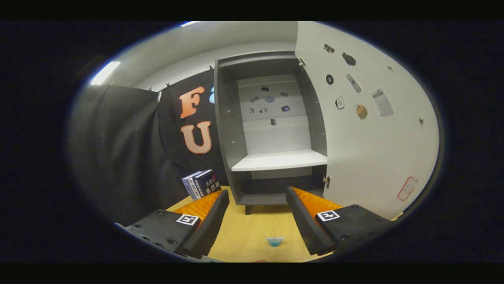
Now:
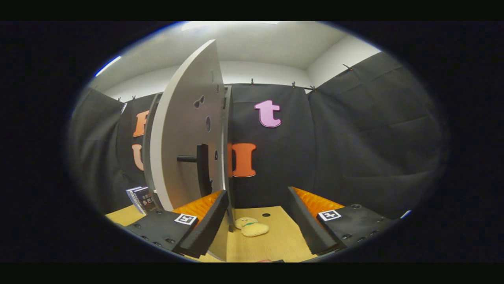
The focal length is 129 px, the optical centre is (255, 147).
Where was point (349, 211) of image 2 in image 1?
on the gripper
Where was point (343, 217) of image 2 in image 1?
on the gripper
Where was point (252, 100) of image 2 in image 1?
hidden
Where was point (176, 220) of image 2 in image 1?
on the gripper
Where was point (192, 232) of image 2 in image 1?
on the gripper
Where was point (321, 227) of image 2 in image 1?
on the gripper
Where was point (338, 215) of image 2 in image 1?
on the gripper
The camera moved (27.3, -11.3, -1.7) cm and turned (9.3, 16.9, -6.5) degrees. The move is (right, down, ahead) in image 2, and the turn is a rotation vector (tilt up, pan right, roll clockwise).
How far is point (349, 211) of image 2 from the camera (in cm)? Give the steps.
In image 1: it moves with the camera, so can't triangulate
Estimated depth ≈ 7.1 cm
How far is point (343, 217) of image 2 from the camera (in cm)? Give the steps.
In image 1: it moves with the camera, so can't triangulate
Estimated depth ≈ 6.6 cm
